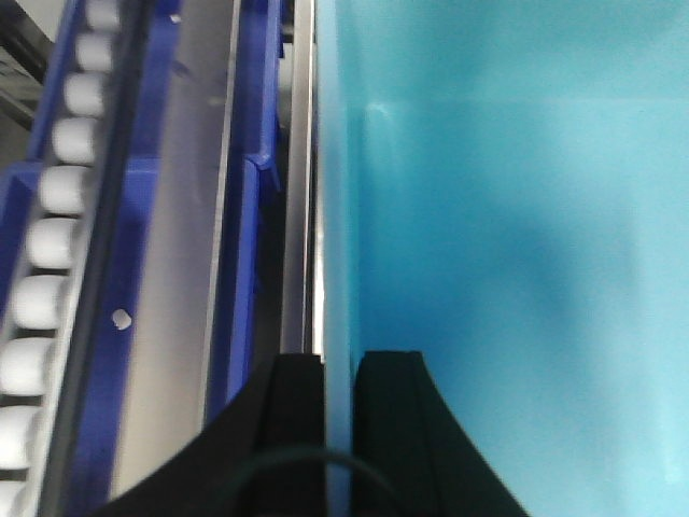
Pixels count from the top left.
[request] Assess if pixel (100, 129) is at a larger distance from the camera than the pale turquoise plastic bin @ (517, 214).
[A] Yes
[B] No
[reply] A
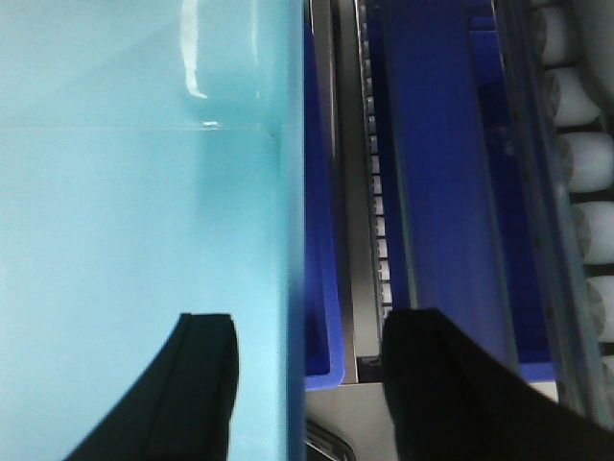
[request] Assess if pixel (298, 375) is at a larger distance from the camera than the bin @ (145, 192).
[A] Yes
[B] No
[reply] B
